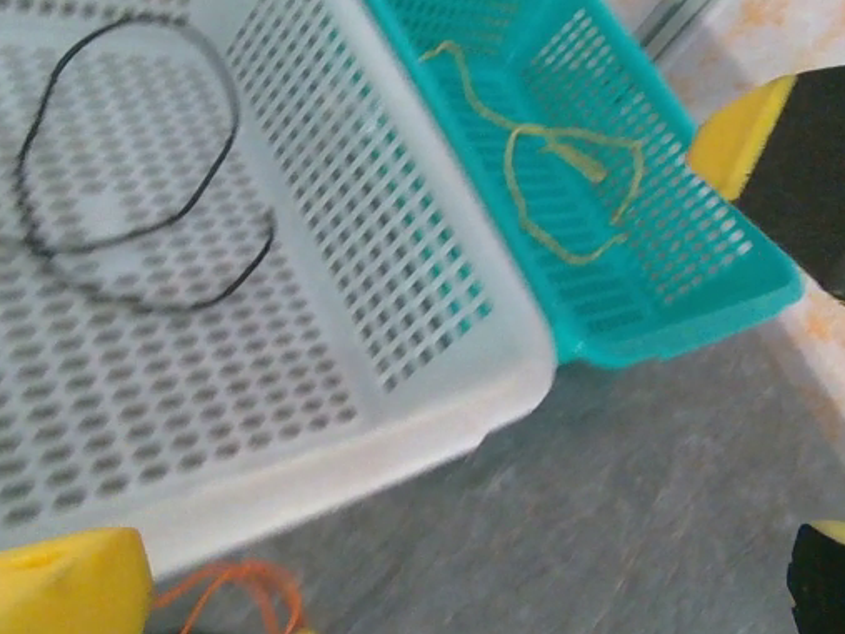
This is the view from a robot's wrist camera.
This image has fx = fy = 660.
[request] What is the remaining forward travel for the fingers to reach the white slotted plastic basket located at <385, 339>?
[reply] Something like 23.0 cm.
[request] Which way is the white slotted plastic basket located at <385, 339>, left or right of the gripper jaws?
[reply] Looks like left.
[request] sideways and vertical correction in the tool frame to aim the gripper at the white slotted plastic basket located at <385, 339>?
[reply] It's 4.1 cm to the left and 8.7 cm down.
